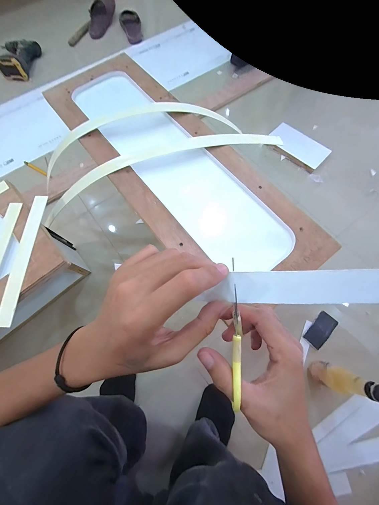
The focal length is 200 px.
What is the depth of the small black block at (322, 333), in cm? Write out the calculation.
Opposite edges: (331, 316), (310, 344)
Real size ≈ 10.0 cm
Size in pixels = √((331 - 310)² + (344 - 316)²) = 35 px
Depth = focal length · real size / size in pixels = 200 · 10.0 / 35 = 57.1 cm
